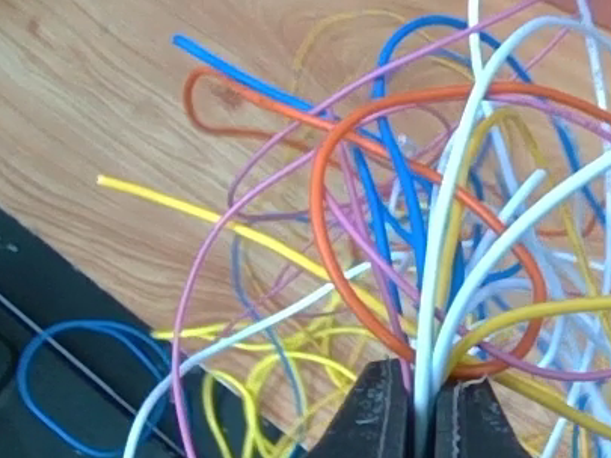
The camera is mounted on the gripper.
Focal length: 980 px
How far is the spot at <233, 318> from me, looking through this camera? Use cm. Approximately 46.5 centimetres.
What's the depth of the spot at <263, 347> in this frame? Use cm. Approximately 45.3 centimetres.
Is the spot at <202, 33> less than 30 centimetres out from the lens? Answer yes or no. No.
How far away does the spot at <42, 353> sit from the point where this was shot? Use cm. Approximately 49.2 centimetres.
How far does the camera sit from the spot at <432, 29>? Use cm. Approximately 47.8 centimetres.
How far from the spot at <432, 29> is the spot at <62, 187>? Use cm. Approximately 20.6 centimetres.
